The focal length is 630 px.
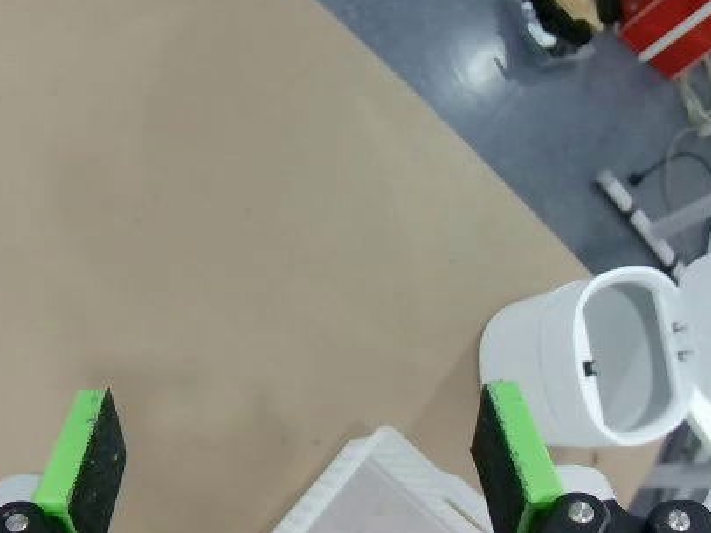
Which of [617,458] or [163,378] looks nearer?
[163,378]

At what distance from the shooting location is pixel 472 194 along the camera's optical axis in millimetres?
588

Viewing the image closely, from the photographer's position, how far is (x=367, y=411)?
1.666 ft

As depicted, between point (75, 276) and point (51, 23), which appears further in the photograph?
point (51, 23)

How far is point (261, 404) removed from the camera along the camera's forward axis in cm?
48.0

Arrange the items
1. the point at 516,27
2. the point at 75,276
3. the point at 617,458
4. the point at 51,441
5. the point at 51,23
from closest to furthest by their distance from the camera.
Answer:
1. the point at 51,441
2. the point at 75,276
3. the point at 51,23
4. the point at 617,458
5. the point at 516,27

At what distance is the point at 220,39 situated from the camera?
538mm

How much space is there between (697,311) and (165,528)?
43.7 cm

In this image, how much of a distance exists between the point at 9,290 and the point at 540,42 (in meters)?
1.697

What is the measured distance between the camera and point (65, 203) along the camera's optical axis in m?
0.461

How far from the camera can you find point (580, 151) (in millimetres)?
1837

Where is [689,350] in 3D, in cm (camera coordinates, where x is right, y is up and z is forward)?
(27.0, -7.1, 46.4)

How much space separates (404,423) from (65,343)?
0.277 meters

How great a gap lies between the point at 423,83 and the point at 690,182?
42.20 inches

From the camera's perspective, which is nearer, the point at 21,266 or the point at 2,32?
the point at 21,266

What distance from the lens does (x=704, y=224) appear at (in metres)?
1.998

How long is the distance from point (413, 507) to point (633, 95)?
1.918 metres

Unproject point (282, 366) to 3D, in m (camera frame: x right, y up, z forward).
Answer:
(-0.057, -0.078, 0.493)

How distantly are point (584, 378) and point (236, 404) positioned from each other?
0.258 metres

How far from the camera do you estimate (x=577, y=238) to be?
5.748 ft

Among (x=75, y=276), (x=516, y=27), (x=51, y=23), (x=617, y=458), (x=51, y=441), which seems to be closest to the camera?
(x=51, y=441)

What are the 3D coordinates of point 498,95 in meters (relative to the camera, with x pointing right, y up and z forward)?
(0.421, 0.491, 1.772)

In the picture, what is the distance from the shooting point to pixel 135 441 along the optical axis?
1.450 ft
